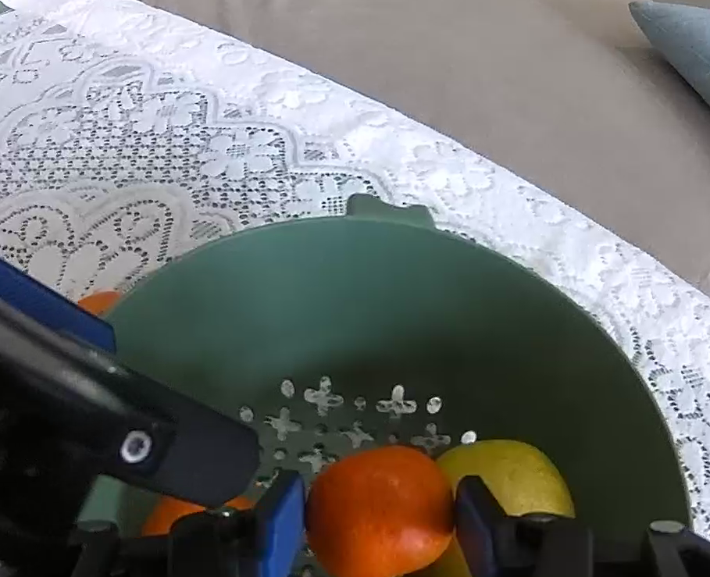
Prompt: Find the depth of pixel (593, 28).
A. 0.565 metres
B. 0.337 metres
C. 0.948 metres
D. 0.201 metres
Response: A

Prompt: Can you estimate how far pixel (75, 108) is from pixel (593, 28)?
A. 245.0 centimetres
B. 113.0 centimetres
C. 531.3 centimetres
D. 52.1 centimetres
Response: D

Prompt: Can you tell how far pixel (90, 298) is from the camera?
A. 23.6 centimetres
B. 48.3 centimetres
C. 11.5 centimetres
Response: A

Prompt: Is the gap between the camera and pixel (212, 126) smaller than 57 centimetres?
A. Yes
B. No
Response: A

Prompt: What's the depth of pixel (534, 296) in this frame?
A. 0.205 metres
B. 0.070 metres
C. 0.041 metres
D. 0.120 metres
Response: A

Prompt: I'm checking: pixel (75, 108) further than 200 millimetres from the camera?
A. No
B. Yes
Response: B

